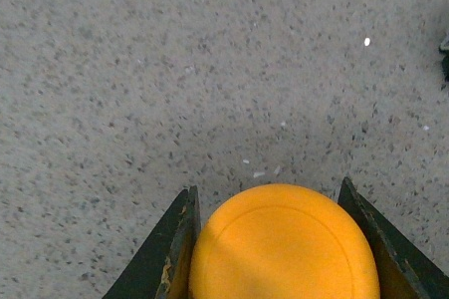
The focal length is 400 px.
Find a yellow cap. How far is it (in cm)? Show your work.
Position in the image: (284, 276)
Endpoints: (191, 265), (374, 265)
Size in the image = 374 − 191 = 183 px
Actual size ≈ 3.5 cm
Depth = focal length × actual size / size in the image = 400 × 3.5 / 183 = 7.7 cm
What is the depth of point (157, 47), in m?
0.20
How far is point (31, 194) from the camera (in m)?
0.17
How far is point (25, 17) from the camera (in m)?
0.21
